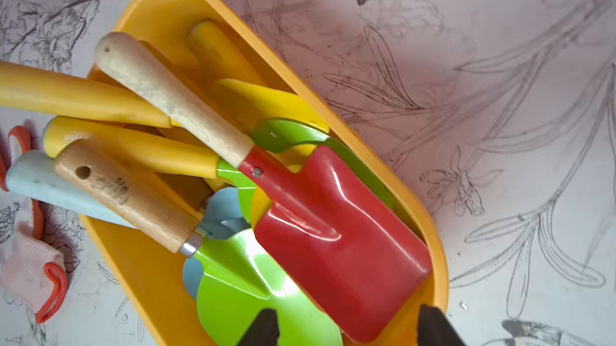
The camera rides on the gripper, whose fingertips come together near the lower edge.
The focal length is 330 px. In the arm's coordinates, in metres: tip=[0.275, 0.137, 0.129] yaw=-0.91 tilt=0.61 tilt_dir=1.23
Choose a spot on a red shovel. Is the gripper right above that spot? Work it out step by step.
Red shovel: pixel (331, 233)
Spot straight below the gripper: (405, 251)
Gap right in the image ≈ -0.039 m
Gap up in the image ≈ 0.005 m
Image right, in the arm's axes = (cos(yaw), sin(yaw)) = (cos(-0.91), sin(-0.91)) = (0.614, -0.790)
Image up, in the arm's axes = (-sin(yaw), cos(yaw)) = (0.790, 0.614)
Move = gap right × image right + gap up × image up = -0.039 × (0.614, -0.790) + 0.005 × (0.790, 0.614) = (-0.020, 0.034) m
New position = tip + move = (0.275, 0.137) + (-0.020, 0.034) = (0.255, 0.171) m
Length of the move = √((-0.020)² + 0.034²) = 0.039 m
Lined up (within 0.02 m)? 0.039 ≥ 0.02, so no
